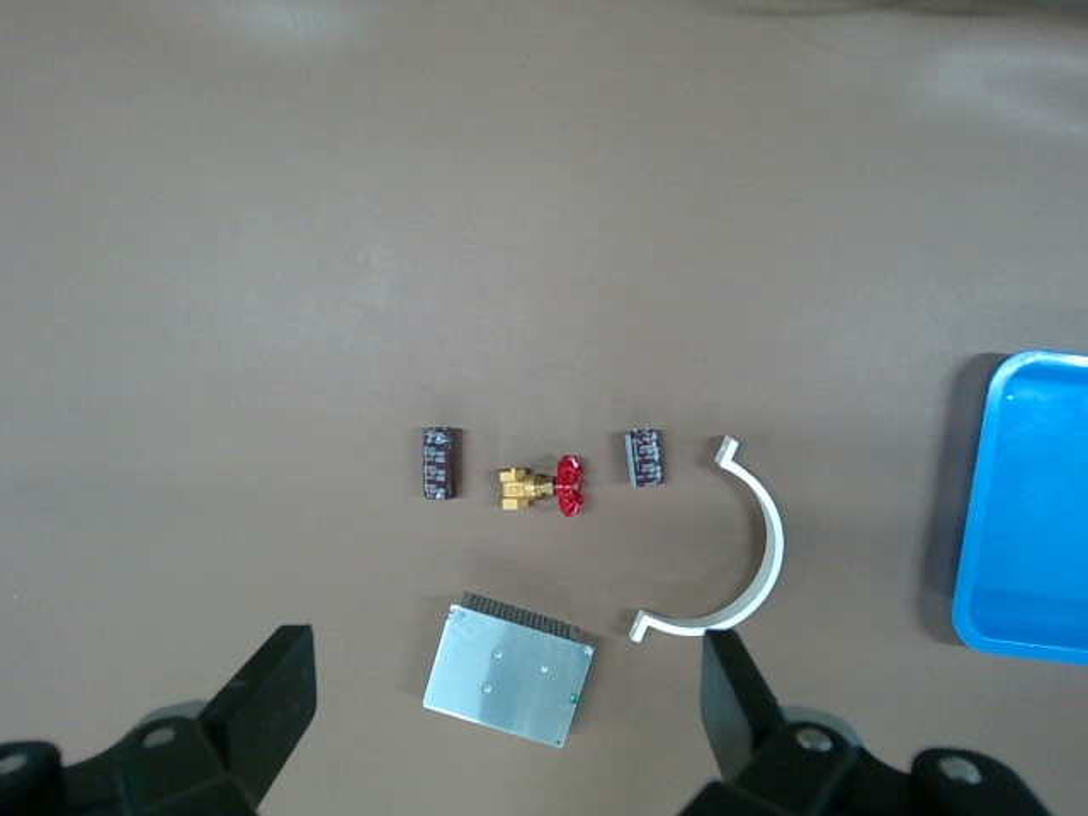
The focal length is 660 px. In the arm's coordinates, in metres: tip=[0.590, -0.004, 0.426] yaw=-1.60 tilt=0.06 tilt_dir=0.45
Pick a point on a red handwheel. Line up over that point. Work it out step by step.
Red handwheel: at (568, 476)
Going straight down, the gripper lands at: (551, 466)
Gap right in the image ≈ 0.015 m
Gap up in the image ≈ -0.005 m
Image right, in the arm's axes = (cos(yaw), sin(yaw)) = (cos(-1.60), sin(-1.60)) = (-0.029, -1.000)
Image up, in the arm's axes = (-sin(yaw), cos(yaw)) = (1.000, -0.029)
Move = gap right × image right + gap up × image up = 0.015 × (-0.029, -1.000) + (-0.005) × (1.000, -0.029) = (-0.005, -0.015) m
New position = tip + move = (0.590, -0.004) + (-0.005, -0.015) = (0.585, -0.019) m
Distance to move = √((-0.005)² + (-0.015)²) = 0.016 m
Lined up already (within 0.02 m)? 0.016 < 0.02, so yes
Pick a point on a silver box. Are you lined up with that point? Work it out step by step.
Silver box: at (512, 667)
Going straight down, the gripper lands at: (551, 466)
Gap right in the image ≈ -0.036 m
Gap up in the image ≈ -0.172 m
Image right, in the arm's axes = (cos(yaw), sin(yaw)) = (cos(-1.60), sin(-1.60)) = (-0.029, -1.000)
Image up, in the arm's axes = (-sin(yaw), cos(yaw)) = (1.000, -0.029)
Move = gap right × image right + gap up × image up = -0.036 × (-0.029, -1.000) + (-0.172) × (1.000, -0.029) = (-0.171, 0.041) m
New position = tip + move = (0.590, -0.004) + (-0.171, 0.041) = (0.419, 0.037) m
Distance to move = √((-0.171)² + 0.041²) = 0.176 m
Lined up (within 0.02 m)? 0.176 ≥ 0.02, so no
